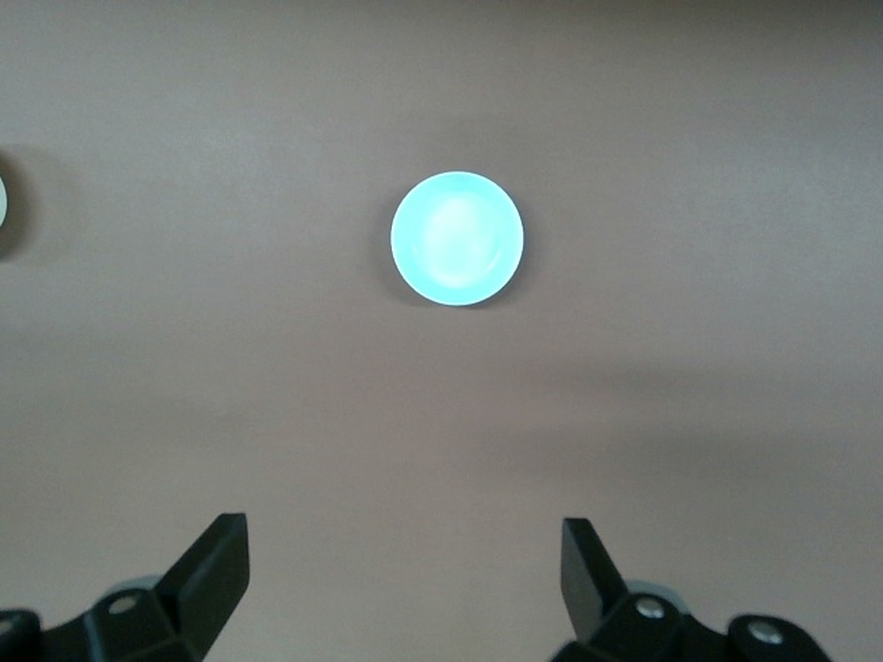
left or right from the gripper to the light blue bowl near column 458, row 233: right
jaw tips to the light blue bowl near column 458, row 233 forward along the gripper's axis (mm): 374
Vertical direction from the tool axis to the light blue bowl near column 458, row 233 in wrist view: up
